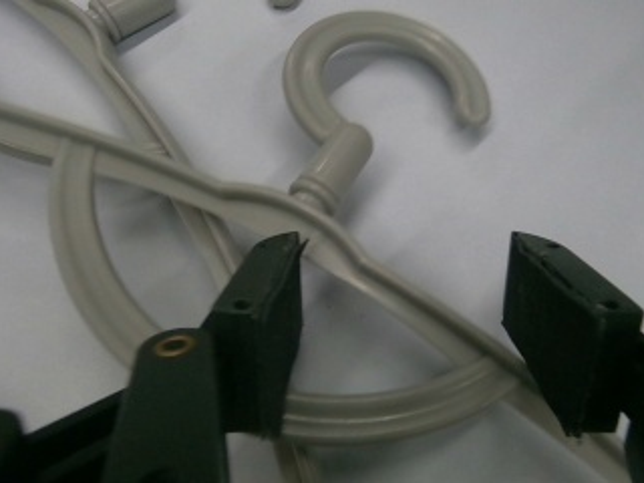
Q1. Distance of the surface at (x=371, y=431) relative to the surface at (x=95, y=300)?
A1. 6.4 cm

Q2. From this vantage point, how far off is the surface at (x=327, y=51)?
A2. 14.1 cm

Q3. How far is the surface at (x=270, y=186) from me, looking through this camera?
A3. 13.3 cm

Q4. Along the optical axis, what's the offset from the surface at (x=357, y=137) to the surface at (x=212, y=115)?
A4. 2.4 cm

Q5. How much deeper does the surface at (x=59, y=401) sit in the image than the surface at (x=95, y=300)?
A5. 2.3 cm

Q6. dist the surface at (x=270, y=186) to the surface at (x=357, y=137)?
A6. 3.1 cm

